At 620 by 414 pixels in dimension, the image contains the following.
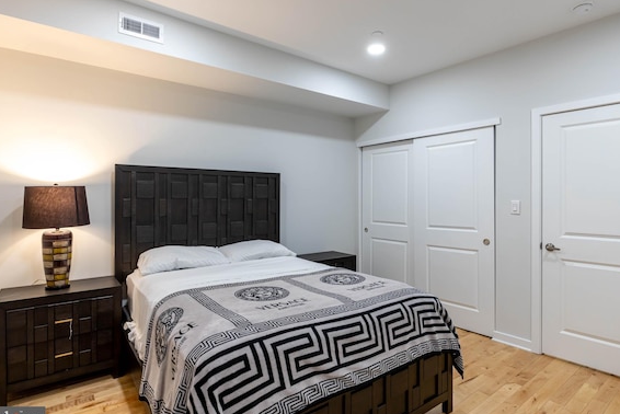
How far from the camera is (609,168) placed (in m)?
2.52

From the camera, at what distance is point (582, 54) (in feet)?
8.65

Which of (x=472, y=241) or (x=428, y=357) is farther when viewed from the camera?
(x=472, y=241)

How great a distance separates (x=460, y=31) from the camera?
276 centimetres

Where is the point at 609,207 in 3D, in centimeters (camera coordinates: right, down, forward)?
(220, 0, 253)

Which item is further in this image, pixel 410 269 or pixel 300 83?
pixel 410 269

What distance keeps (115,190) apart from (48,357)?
4.08 ft

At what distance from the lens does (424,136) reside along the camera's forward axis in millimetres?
3759

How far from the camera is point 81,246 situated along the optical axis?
2864 millimetres

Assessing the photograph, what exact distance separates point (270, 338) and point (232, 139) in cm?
247

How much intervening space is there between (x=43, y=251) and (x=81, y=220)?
0.31 metres

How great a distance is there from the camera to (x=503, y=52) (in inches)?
122

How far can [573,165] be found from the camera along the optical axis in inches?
106

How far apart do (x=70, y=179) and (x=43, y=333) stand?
1.14 m

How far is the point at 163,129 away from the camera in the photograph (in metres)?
3.20

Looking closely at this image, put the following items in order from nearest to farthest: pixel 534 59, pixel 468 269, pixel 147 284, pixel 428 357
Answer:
pixel 428 357, pixel 147 284, pixel 534 59, pixel 468 269

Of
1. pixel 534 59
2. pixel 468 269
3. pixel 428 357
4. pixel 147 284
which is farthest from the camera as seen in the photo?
pixel 468 269

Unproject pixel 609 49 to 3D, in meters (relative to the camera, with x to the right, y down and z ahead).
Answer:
(2.20, -1.16, 2.51)

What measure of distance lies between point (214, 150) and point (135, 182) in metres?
0.80

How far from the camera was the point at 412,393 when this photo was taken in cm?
196

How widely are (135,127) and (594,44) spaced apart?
372cm

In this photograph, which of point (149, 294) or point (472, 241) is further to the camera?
point (472, 241)

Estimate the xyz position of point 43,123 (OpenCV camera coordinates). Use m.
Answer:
(-1.99, -0.63, 2.69)
